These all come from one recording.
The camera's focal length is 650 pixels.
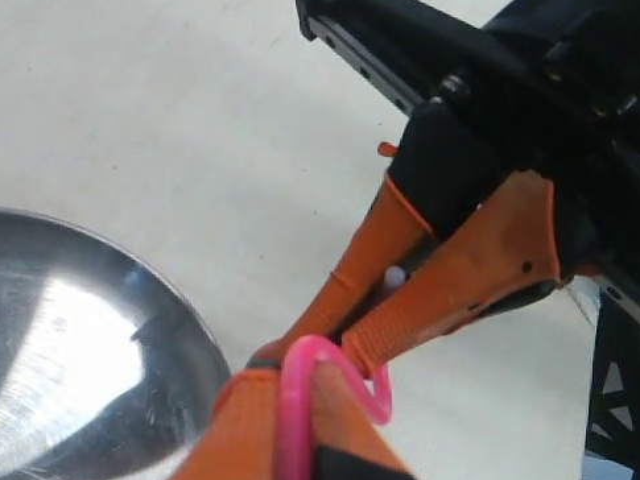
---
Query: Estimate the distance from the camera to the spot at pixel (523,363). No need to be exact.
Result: About 42 cm
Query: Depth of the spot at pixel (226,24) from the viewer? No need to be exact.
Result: About 44 cm
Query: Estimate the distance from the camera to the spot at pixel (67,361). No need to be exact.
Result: About 32 cm
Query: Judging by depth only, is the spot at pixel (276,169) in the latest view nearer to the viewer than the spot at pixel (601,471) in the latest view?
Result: Yes
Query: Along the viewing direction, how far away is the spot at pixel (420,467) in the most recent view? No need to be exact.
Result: About 37 cm
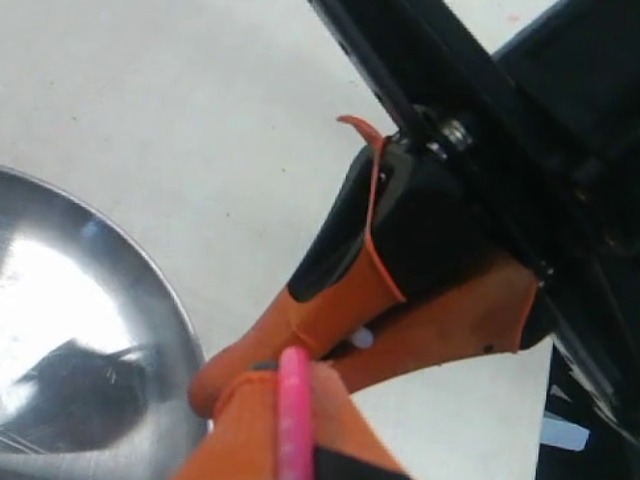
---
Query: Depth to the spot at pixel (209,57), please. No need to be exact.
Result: About 40 cm
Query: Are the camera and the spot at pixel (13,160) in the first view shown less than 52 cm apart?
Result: Yes
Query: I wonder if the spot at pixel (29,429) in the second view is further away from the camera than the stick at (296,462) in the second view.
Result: Yes
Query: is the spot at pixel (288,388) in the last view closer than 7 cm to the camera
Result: No
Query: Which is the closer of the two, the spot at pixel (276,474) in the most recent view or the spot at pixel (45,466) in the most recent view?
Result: The spot at pixel (276,474) in the most recent view
